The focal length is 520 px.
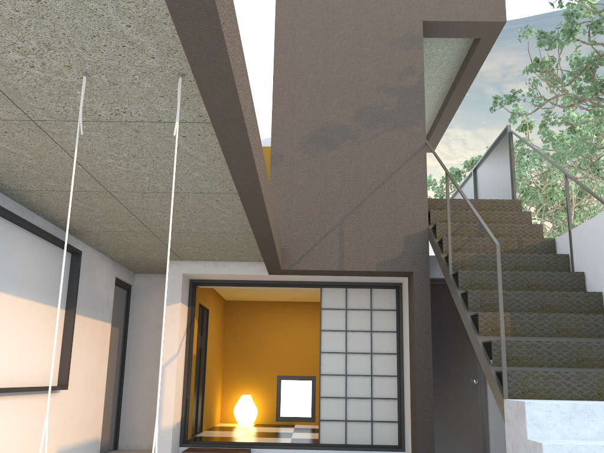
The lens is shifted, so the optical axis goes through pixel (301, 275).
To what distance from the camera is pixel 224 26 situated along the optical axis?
1778 millimetres

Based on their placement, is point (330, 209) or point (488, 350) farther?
point (330, 209)

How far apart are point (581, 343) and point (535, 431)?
101cm

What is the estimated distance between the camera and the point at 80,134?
2.85 metres

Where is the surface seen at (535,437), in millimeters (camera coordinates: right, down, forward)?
(1363, 944, 3042)

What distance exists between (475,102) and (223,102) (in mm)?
18427

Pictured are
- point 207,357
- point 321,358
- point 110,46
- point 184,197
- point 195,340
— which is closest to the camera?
point 110,46

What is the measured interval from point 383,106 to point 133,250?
10.5ft

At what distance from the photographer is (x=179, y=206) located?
402cm

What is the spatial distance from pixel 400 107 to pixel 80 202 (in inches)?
145

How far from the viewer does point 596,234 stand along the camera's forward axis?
442 centimetres

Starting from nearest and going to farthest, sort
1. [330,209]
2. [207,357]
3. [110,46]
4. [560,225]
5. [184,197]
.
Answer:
1. [110,46]
2. [184,197]
3. [330,209]
4. [207,357]
5. [560,225]

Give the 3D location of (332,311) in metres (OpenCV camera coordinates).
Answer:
(0.37, 0.43, 6.29)

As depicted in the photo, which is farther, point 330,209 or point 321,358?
point 321,358

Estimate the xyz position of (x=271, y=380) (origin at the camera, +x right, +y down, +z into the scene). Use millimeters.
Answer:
(-513, 1762, 8787)

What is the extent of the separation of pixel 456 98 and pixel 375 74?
2.37 metres

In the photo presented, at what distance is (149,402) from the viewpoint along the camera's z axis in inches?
254

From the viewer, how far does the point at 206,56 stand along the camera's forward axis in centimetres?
189

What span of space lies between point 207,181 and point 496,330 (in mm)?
2431

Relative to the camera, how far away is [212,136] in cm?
284

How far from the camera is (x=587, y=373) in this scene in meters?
3.44

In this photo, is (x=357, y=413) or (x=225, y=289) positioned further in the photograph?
(x=225, y=289)

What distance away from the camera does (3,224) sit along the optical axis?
12.5 feet
